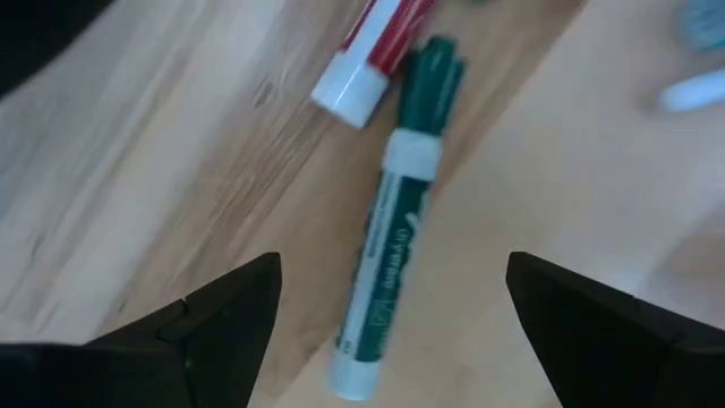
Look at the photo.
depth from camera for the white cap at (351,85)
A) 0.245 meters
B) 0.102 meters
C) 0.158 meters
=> B) 0.102 meters
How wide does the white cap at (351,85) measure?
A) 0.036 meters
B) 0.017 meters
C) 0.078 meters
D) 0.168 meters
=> B) 0.017 meters
